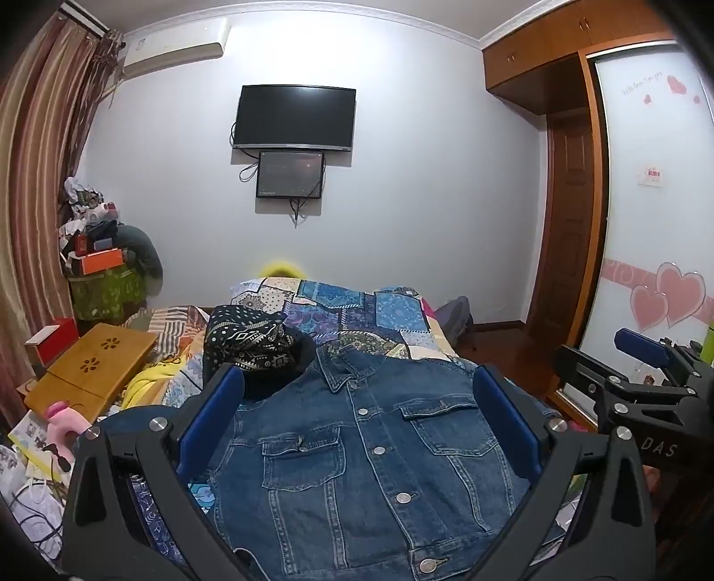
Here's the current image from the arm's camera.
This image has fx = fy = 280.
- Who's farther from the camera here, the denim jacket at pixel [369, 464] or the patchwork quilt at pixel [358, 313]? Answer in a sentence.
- When the denim jacket at pixel [369, 464] and the patchwork quilt at pixel [358, 313] are compared by camera distance, the farther is the patchwork quilt.
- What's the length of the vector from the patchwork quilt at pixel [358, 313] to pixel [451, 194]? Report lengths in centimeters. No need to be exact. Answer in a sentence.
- Measured in 3D, the distance from the patchwork quilt at pixel [358, 313] to pixel [451, 194] is 131 cm.
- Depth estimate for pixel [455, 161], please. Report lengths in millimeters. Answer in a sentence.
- The distance between the lens and pixel [455, 161] is 1712 mm.
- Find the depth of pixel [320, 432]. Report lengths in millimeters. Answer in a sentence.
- The distance from the camera to pixel [320, 432] is 385 mm.
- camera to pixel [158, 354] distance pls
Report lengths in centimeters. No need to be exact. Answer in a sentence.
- Seen from the camera, pixel [158, 354] lies at a depth of 76 cm.
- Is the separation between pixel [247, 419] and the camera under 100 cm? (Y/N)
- Y
